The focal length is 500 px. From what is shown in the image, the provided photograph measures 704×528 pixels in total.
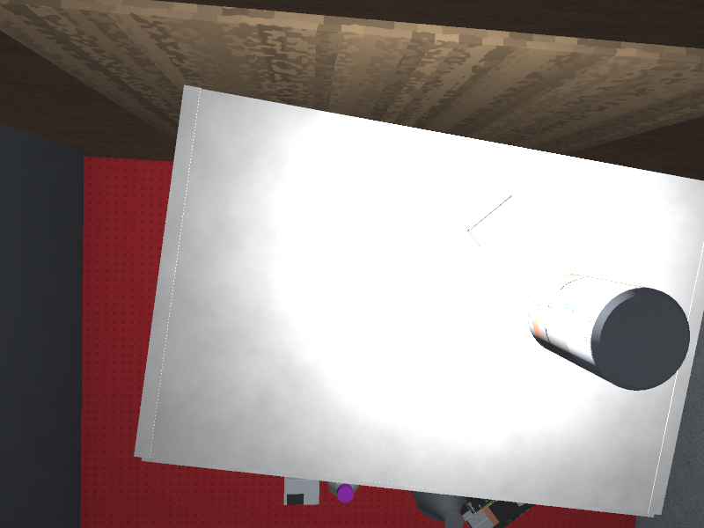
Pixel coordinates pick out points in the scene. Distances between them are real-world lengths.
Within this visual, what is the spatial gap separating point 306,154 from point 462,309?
195mm

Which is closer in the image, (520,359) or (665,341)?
(665,341)

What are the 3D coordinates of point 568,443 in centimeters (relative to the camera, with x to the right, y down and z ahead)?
(20.3, 16.8, 46.6)

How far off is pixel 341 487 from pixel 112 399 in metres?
0.501

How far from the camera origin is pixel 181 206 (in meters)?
0.418

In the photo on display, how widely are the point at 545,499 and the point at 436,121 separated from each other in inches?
36.25

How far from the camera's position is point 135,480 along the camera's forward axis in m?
1.030

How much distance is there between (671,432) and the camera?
1.554ft

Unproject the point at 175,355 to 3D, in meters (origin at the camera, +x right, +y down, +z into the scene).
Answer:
(-0.153, 0.079, 0.428)

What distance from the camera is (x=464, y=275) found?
0.445 metres

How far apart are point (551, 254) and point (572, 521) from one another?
95.0 centimetres

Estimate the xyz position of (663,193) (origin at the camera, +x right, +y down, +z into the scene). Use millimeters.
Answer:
(285, -65, 455)

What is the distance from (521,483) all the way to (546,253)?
0.713 feet

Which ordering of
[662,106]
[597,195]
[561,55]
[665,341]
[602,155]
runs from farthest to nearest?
[602,155] → [662,106] → [561,55] → [597,195] → [665,341]

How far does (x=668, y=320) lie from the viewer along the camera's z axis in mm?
347

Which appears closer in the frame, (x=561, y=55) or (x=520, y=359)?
(x=520, y=359)

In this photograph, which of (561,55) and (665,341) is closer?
(665,341)

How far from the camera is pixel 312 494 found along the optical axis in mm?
972

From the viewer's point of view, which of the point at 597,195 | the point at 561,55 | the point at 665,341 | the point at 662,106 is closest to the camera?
the point at 665,341

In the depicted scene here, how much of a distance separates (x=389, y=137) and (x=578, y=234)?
0.635ft

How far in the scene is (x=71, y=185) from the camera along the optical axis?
92.6 centimetres

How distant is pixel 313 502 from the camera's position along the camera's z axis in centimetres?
97.4

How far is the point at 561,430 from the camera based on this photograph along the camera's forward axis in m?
0.464
